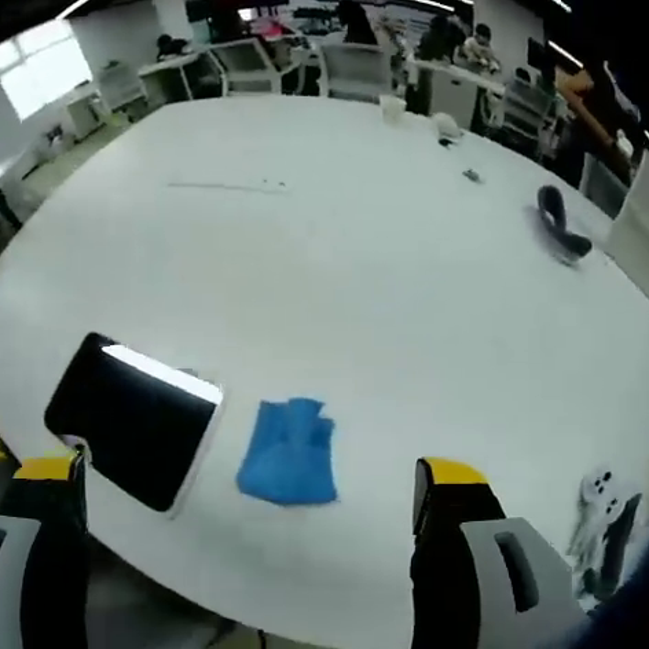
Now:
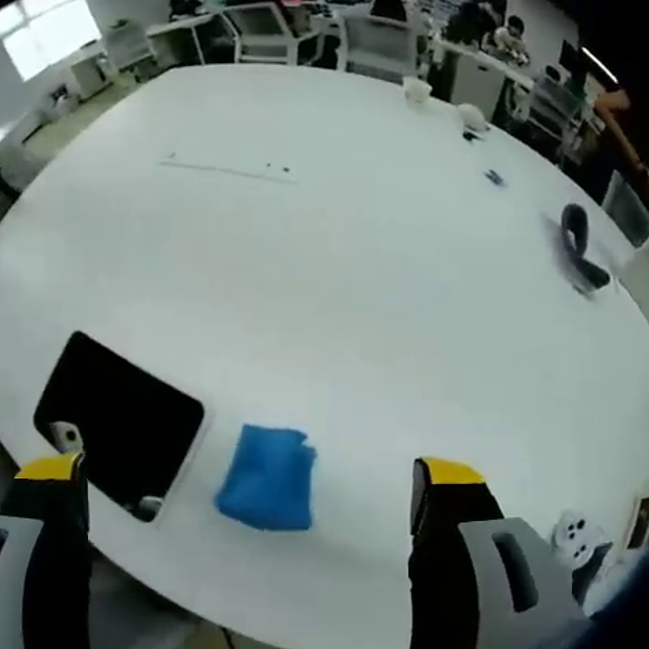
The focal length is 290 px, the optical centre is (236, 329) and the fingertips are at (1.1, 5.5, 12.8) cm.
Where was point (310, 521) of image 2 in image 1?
[333, 493]
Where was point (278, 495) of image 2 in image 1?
[298, 467]
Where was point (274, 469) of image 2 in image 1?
[293, 441]
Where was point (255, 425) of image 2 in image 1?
[271, 401]
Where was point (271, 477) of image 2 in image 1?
[291, 450]
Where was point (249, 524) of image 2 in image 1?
[270, 501]
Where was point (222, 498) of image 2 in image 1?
[241, 475]
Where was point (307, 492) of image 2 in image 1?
[328, 462]
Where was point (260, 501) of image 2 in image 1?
[281, 474]
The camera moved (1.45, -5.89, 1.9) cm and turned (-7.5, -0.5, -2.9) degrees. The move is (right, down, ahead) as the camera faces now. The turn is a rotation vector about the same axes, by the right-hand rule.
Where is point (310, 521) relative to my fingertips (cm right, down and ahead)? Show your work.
Same point in image 1: (333, 493)
Lens distortion: too large to triangulate
Depth by eye ≈ 23.4 cm
Right of the camera ≈ 7.3 cm
Down from the camera ≈ 19.1 cm
From the fingertips = (right, down, depth) - fingertips = (7.3, 19.1, 23.4) - (1.1, 5.5, 12.8) = (6.2, 13.6, 10.6) cm
Is that point where the fingertips would close? no
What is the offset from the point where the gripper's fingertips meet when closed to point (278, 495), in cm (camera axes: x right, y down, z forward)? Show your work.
Same point in image 1: (298, 467)
Lens distortion: too large to triangulate
Depth by eye ≈ 23.5 cm
Right of the camera ≈ 3.9 cm
Down from the camera ≈ 15.4 cm
From the fingertips = (right, down, depth) - fingertips = (3.9, 15.4, 23.5) - (1.1, 5.5, 12.8) = (2.8, 9.9, 10.7) cm
Is that point where the fingertips would close? no
